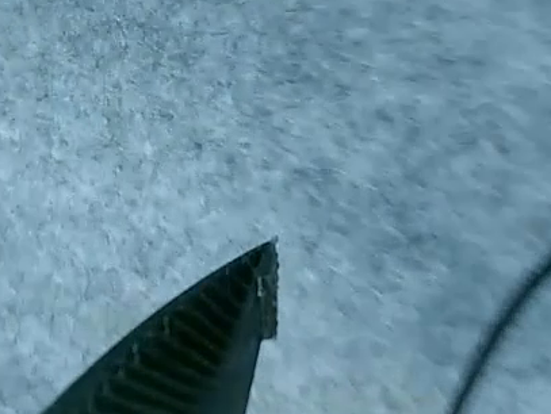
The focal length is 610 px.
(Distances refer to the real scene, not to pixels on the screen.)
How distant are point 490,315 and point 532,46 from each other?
0.067 meters

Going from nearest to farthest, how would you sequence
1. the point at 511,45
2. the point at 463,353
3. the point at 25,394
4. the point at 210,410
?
the point at 210,410, the point at 511,45, the point at 463,353, the point at 25,394

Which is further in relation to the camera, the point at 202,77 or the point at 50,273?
the point at 50,273

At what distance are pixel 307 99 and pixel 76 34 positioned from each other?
0.067m

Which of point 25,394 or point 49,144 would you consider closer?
point 49,144

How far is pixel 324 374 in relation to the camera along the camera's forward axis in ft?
0.569

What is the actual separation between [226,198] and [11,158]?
68 millimetres

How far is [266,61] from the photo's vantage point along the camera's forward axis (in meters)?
0.155

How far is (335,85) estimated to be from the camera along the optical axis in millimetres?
151

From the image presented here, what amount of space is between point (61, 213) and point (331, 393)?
94mm

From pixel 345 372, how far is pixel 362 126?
69 millimetres

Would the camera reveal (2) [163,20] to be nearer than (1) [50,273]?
Yes

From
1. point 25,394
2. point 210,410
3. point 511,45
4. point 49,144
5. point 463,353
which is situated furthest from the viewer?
point 25,394

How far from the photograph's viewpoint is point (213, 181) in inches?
6.61

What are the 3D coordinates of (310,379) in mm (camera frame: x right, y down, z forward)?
(10, 49, 175)

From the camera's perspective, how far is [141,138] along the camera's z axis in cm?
17.1

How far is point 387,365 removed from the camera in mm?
167

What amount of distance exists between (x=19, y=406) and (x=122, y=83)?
11.6 cm

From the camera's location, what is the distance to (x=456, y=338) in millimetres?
159

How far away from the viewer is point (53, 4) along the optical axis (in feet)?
0.553

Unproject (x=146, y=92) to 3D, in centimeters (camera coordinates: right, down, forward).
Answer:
(-3.5, -3.1, 16.7)

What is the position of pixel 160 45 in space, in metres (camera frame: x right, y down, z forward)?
(-0.030, -0.043, 0.162)

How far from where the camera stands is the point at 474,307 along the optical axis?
155mm
